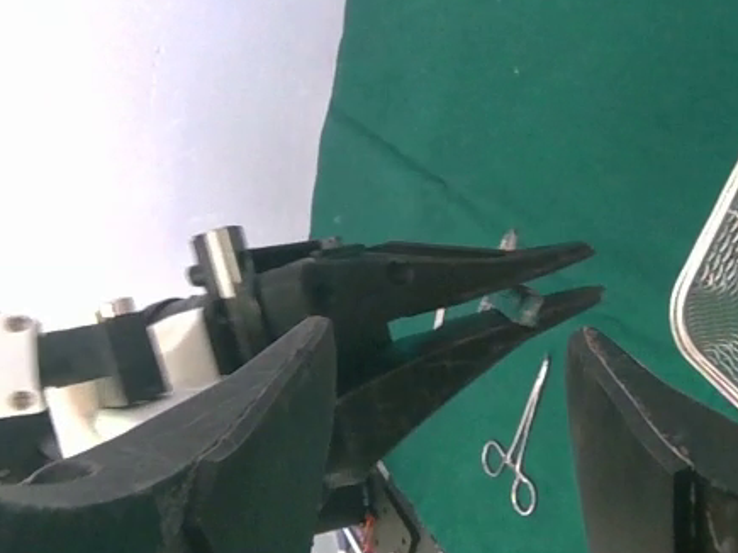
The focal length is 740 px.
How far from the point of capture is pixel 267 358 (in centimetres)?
12.3

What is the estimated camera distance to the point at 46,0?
708 mm

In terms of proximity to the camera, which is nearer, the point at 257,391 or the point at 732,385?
the point at 257,391

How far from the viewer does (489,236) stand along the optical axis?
1.812 ft

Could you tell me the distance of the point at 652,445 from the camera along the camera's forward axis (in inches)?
3.18

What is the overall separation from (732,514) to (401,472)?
659mm

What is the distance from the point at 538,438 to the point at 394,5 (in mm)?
412

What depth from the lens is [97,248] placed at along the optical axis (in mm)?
845

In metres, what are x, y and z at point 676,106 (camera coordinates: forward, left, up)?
(0.389, -0.172, 0.095)

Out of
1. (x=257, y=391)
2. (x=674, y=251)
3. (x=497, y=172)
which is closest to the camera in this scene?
(x=257, y=391)

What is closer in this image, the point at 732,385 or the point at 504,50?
the point at 732,385

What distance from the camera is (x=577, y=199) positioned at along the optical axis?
464 mm

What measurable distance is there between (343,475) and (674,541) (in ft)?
0.41

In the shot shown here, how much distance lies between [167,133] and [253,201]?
128mm

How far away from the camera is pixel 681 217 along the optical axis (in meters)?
0.39

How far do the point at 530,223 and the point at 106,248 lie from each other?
20.63 inches

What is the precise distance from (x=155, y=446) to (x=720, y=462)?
62mm

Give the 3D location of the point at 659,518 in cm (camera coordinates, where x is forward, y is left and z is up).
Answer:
(7.4, -3.0, -2.5)

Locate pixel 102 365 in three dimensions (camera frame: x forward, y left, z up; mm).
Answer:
(139, 47, -16)

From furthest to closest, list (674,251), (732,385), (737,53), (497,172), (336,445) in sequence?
(497,172)
(674,251)
(737,53)
(732,385)
(336,445)

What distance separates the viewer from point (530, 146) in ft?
1.66

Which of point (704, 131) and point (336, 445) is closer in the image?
point (336, 445)

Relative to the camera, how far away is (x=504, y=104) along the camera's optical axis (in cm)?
53.1
